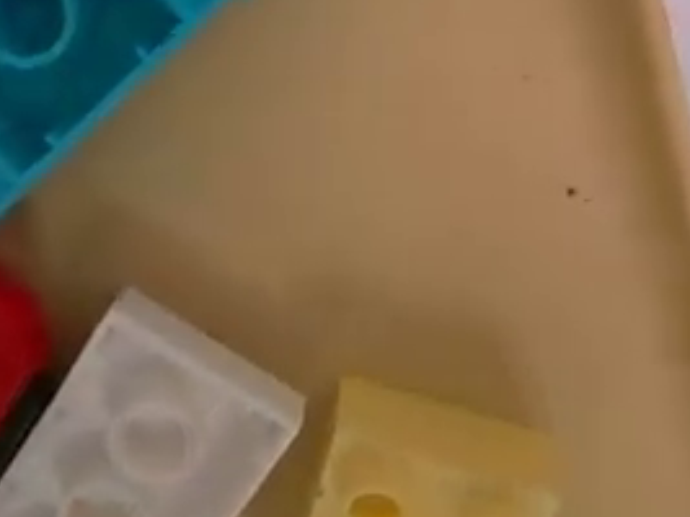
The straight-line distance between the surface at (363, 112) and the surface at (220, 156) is 0.02m.
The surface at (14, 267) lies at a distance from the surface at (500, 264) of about 0.08m.
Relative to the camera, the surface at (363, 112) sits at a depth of 0.15m.
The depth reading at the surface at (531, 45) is 0.14m.
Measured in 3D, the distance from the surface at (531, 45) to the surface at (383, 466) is 0.06m.
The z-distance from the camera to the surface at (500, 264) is 0.15m.
